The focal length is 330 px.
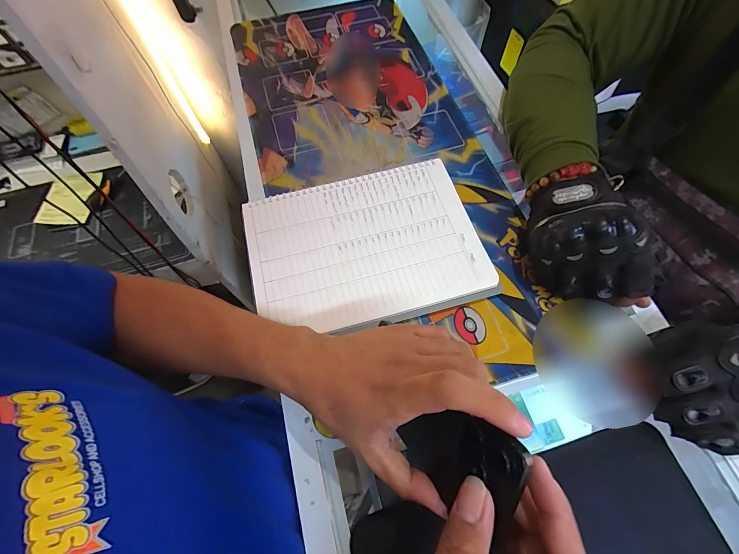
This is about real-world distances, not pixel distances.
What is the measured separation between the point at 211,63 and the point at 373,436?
911 mm

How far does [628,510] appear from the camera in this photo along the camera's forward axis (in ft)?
0.94

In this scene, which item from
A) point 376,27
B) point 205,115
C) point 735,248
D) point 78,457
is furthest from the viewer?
point 205,115

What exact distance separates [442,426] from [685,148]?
444mm

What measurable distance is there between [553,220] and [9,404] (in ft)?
1.36

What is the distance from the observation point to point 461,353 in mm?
220

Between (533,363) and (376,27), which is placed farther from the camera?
(376,27)

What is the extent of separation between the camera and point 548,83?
1.301 ft

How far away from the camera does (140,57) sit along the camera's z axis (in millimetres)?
624

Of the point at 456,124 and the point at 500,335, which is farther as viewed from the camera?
the point at 456,124

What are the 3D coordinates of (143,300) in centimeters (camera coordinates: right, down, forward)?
(-20.6, 2.1, 30.3)

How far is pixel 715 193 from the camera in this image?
15.55 inches

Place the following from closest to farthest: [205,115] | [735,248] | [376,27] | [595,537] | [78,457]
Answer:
[78,457], [595,537], [735,248], [376,27], [205,115]

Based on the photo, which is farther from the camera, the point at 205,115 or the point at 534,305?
the point at 205,115

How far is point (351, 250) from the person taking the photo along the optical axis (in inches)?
14.98

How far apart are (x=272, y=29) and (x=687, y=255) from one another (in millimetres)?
685

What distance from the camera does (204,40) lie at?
725 mm

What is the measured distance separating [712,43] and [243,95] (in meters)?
0.58

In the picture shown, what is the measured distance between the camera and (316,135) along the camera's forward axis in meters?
0.46

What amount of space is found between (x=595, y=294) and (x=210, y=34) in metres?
0.90

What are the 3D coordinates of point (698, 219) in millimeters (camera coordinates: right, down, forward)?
(384, -67, 386)

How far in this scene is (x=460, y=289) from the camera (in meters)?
0.35

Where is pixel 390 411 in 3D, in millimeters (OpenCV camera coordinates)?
(13, 85, 208)
